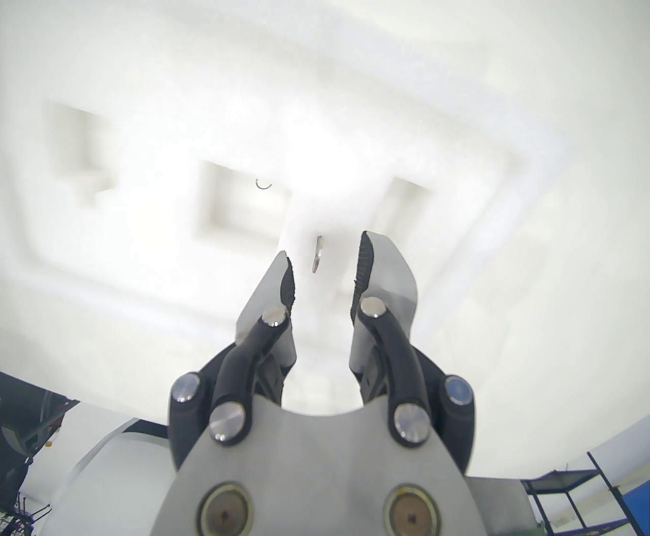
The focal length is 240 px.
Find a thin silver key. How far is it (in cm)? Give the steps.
Pixel: (318, 253)
Edge pixels: (315, 273), (321, 235)
Apparent size = sqrt((321 - 315)^2 + (273 - 235)^2) = 38 px
Real size ≈ 2.4 cm
Distance from the camera = focal length * real size / apparent size = 240 * 2.4 / 38 = 15.2 cm
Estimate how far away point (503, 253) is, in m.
0.173
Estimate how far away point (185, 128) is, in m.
0.113
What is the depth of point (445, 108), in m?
0.101
